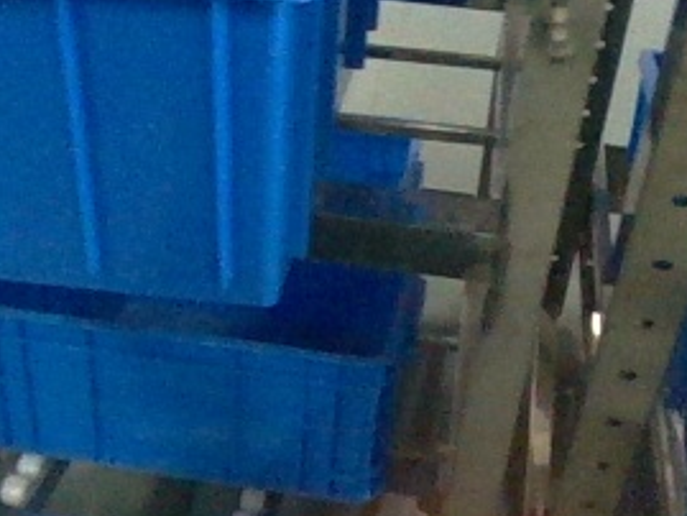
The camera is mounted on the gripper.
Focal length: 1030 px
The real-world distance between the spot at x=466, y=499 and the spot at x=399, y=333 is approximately 20.2 cm.
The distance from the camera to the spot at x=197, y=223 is 49.2 cm.
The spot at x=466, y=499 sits 80.0 cm from the camera.
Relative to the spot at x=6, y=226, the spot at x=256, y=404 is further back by 45.5 cm.
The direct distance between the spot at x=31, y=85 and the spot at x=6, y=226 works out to 7.8 cm.
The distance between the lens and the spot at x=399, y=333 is 95.5 cm.
